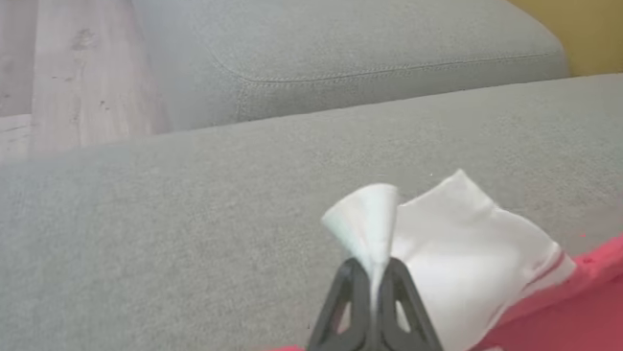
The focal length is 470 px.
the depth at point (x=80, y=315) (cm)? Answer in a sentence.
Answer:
The z-distance from the camera to point (x=80, y=315) is 23.5 cm.
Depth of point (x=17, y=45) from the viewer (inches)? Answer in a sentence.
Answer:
The range from the camera to point (x=17, y=45) is 53.3 in.
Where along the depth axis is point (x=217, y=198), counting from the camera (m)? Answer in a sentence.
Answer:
Measured from the camera, point (x=217, y=198) is 0.309 m away.
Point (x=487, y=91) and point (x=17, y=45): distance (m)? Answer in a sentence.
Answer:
A string stretched from point (x=487, y=91) to point (x=17, y=45) would measure 1.310 m.
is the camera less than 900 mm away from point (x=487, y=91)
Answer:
yes
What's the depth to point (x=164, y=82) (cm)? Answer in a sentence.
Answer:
From where the picture was taken, point (x=164, y=82) is about 80.9 cm away.
